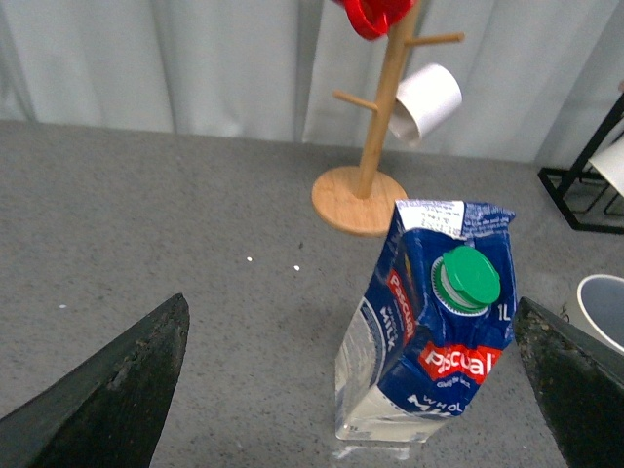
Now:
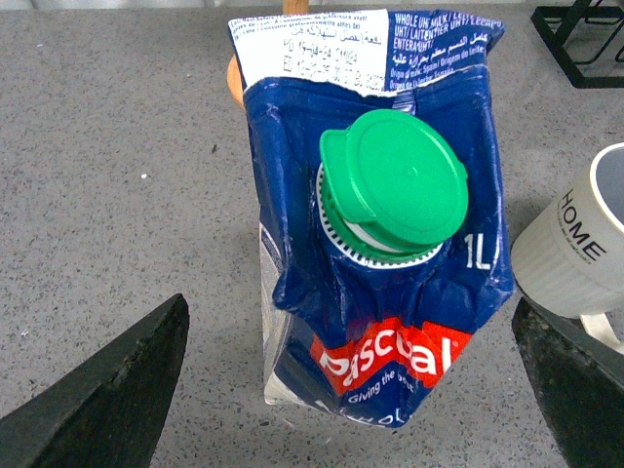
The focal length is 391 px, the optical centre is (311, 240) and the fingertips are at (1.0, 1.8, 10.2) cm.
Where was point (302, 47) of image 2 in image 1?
[428, 215]
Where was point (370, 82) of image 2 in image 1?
[455, 231]
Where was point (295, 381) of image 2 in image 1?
[396, 385]
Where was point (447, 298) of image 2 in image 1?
[489, 333]
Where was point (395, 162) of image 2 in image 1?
[470, 267]
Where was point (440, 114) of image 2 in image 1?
[486, 250]
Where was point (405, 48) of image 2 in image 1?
[470, 218]
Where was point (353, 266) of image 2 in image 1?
[447, 312]
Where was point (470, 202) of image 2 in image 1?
[501, 289]
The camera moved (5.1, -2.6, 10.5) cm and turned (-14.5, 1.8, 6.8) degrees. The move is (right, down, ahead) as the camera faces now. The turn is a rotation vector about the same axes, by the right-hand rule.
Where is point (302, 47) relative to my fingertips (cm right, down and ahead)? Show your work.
Match in image 1: (428, 215)
Lens distortion: small
Without the rotation = (428, 215) rotated by (14.5, -1.8, -6.8) degrees = (411, 99)
Parallax in x = 411 - 302 = 109 px
Pixels from centre = 411 - 311 = 100 px
Depth = (focal length * move right - pixels from centre * move ahead) / parallax = (391 * 5.1 - 100 * 10.5) / 109 = (1994.1 - 1050) / 109 = 944.1 / 109 = 8.7 cm
Right of the camera = (x - centre x) * depth / focal length = (302 - 311) * 8.7 / 391 = -0.2 cm
Down from the camera = (y - centre y) * depth / focal length = (47 - 240) * 8.7 / 391 = -4.3 cm
From the fingertips = (right, down, depth) - fingertips = (-0.2, -4.3, 8.7) - (1.0, 1.8, 10.2) = (-1.2, -6.1, -1.5) cm
Between the fingers? no
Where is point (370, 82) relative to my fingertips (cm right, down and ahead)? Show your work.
Match in image 1: (455, 231)
Lens distortion: small
Without the rotation = (455, 231) rotated by (14.5, -1.8, -6.8) degrees = (439, 113)
Parallax in x = 439 - 370 = 69 px
Pixels from centre = 439 - 311 = 128 px
Depth = (focal length * move right - pixels from centre * move ahead) / parallax = (391 * 5.1 - 128 * 10.5) / 69 = (1994.1 - 1344) / 69 = 650.1 / 69 = 9.4 cm
Right of the camera = (x - centre x) * depth / focal length = (370 - 311) * 9.4 / 391 = 1.4 cm
Down from the camera = (y - centre y) * depth / focal length = (82 - 240) * 9.4 / 391 = -3.8 cm
From the fingertips = (right, down, depth) - fingertips = (1.4, -3.8, 9.4) - (1.0, 1.8, 10.2) = (0.4, -5.6, -0.8) cm
Between the fingers? no
